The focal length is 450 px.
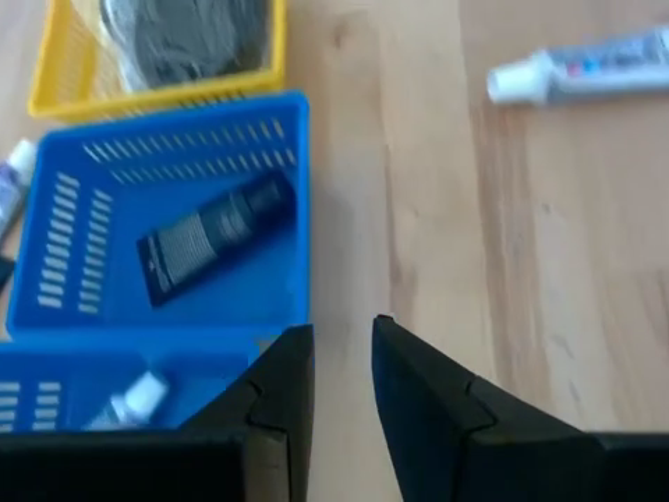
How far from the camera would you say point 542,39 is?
258 millimetres

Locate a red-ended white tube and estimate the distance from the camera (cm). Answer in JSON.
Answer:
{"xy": [606, 63], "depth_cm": 23.0}

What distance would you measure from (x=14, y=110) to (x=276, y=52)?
24.2 centimetres

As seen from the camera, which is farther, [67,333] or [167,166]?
[167,166]

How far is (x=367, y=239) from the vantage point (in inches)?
9.65

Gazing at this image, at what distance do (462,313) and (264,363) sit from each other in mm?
164

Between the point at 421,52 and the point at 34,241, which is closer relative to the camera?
the point at 34,241

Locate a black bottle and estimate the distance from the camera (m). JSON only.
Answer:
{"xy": [219, 239], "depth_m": 0.236}

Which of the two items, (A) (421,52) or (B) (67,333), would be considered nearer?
(B) (67,333)

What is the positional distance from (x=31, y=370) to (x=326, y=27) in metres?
0.267

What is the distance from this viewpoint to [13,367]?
216 mm

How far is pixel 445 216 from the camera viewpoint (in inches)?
9.47

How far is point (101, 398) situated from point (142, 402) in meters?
0.042

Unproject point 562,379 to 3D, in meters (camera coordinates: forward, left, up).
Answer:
(0.210, -0.101, -0.058)

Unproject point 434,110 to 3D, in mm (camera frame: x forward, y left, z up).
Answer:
(259, -55, 78)

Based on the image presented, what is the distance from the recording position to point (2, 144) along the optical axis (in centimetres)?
31.8

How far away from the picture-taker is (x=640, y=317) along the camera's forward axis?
211mm

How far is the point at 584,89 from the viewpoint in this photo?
233mm

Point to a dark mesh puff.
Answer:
(188,34)

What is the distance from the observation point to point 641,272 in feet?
0.710
